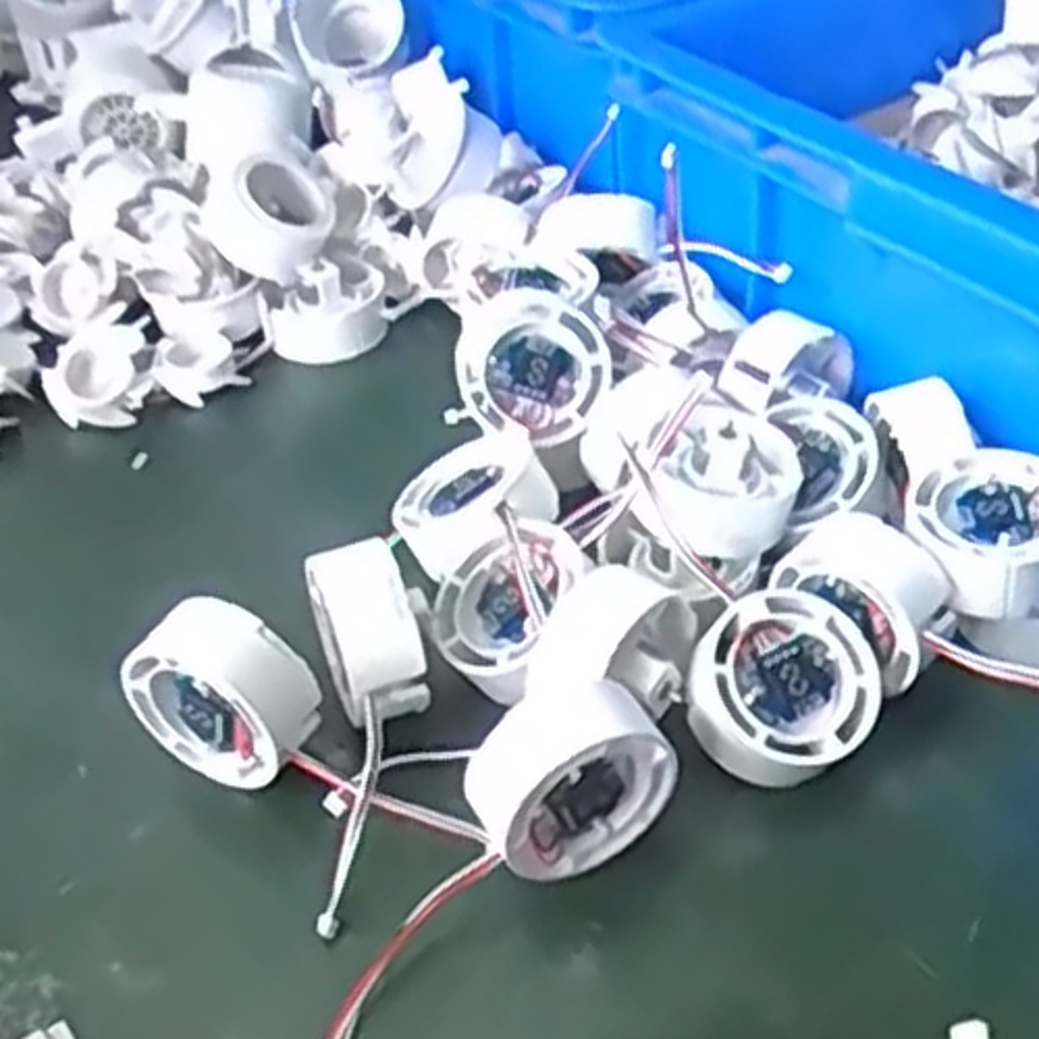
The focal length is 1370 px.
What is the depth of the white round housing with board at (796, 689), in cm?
41.1
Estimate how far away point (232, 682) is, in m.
0.390
